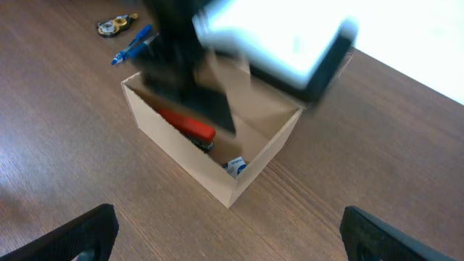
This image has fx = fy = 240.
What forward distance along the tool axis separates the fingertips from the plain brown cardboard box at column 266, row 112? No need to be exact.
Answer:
Counting only the direction the gripper points, the plain brown cardboard box is ahead of the jaw tips by 10 inches.
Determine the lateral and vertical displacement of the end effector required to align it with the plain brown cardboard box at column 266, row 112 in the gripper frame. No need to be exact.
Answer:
The sideways and vertical offset from the gripper's axis to the plain brown cardboard box at column 266, row 112 is 2 inches right and 2 inches down.
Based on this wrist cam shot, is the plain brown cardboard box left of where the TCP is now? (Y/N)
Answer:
N.
